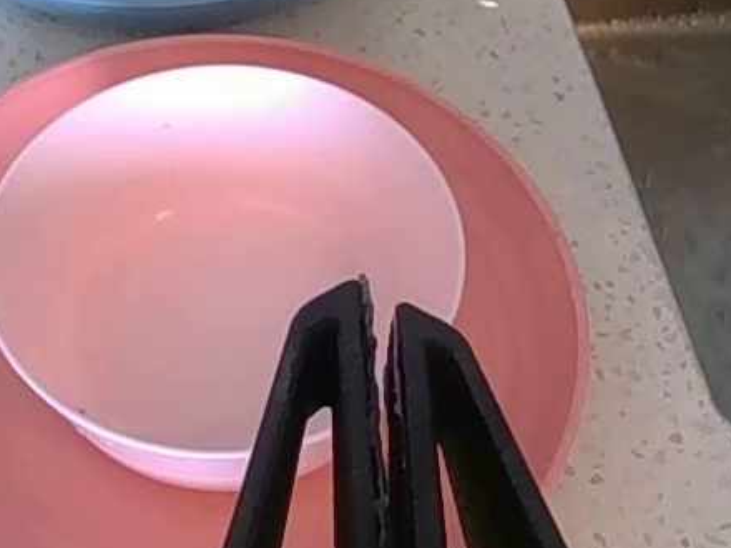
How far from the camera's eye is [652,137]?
62.6 centimetres

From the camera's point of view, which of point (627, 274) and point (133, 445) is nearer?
point (133, 445)

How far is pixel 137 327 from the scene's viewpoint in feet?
0.903

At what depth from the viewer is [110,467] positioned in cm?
25.1

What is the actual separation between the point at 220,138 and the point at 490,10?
140 mm

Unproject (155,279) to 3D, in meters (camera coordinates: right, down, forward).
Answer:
(-0.056, 0.002, 0.281)

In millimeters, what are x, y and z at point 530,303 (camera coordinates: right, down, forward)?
(42, 8, 286)

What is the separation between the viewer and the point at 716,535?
28.2cm

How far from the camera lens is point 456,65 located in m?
0.365

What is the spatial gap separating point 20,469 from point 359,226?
0.346 ft

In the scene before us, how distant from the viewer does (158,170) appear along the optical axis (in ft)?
0.924

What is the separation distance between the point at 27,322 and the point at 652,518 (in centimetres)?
16.4

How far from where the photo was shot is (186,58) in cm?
30.4

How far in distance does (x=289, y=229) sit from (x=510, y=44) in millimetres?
126

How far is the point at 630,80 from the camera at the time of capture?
2.112ft

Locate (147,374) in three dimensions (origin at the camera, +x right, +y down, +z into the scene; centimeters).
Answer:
(-5.6, 2.6, 27.0)

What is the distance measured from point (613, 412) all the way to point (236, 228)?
11.2 centimetres

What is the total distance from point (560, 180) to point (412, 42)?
0.232 feet

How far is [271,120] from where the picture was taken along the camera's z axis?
27.9 cm
